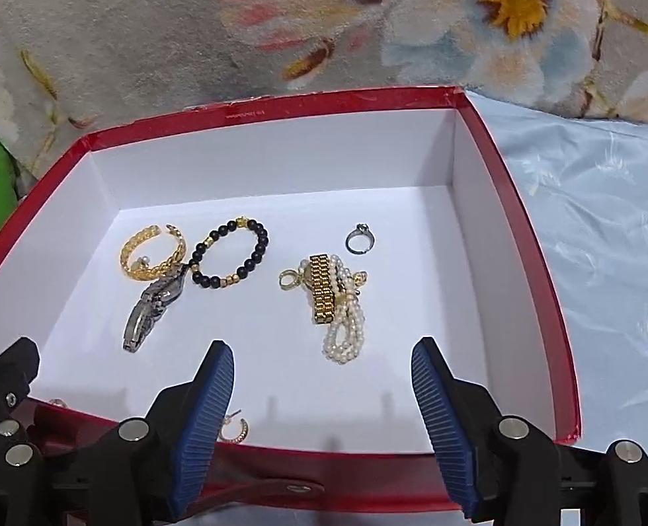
Q: If I'm looking through this camera, how far away is the spot at pixel (359, 512)? No need to be exact.
A: about 0.17 meters
Q: If I'm looking through this camera, how far away is the spot at pixel (86, 73)? No need to be exact.
A: about 0.33 meters
Q: If I'm looking through this camera, how far away is the spot at pixel (43, 461)? No need to be exact.
A: about 0.06 meters
Q: If I'm looking through this camera, how far away is the spot at pixel (572, 125)? No need to be exact.
A: about 0.30 meters
Q: If I'm looking through this camera, how far away is the spot at pixel (28, 262)? No need to be exact.
A: about 0.25 meters
Q: If I'm looking through this camera, how far away is the spot at pixel (354, 213)? No need to be exact.
A: about 0.32 meters
Q: Please report the distance between the lens and the spot at pixel (416, 20). No need to be exact.
A: about 0.30 meters
Q: So how far is the spot at pixel (43, 461) from the spot at pixel (354, 213)? No need to be exact.
A: about 0.28 meters
